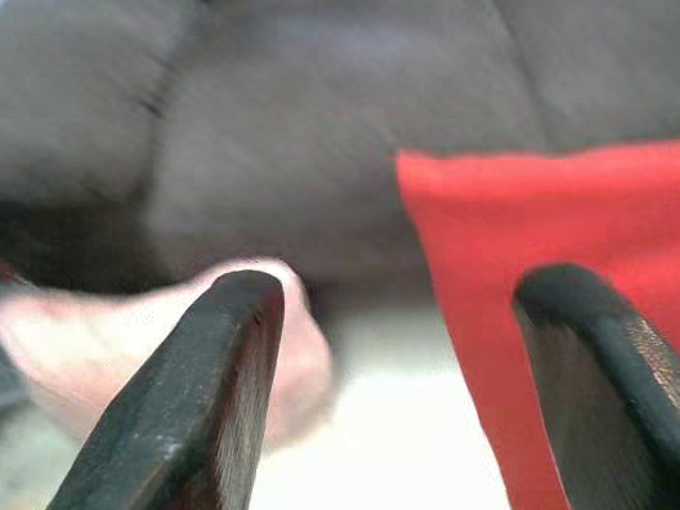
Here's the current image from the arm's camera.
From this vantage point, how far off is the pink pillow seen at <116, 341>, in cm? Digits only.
70.0

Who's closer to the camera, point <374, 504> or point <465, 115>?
point <465, 115>

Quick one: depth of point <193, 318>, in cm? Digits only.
7.5

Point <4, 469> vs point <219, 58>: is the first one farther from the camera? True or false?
true

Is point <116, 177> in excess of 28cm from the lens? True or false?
true

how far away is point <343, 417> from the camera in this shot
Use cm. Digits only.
87.6

